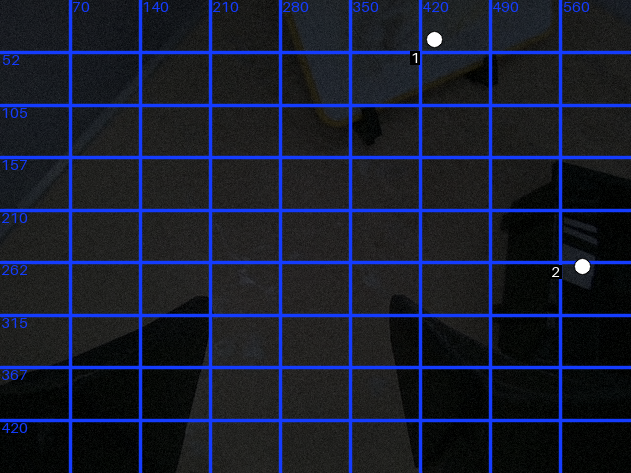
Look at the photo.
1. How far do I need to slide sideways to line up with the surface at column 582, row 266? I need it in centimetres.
Right: 26.7 cm
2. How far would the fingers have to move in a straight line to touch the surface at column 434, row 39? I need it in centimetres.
Approx. 32.6 cm
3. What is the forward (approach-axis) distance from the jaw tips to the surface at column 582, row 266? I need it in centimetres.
Approx. 14.9 cm
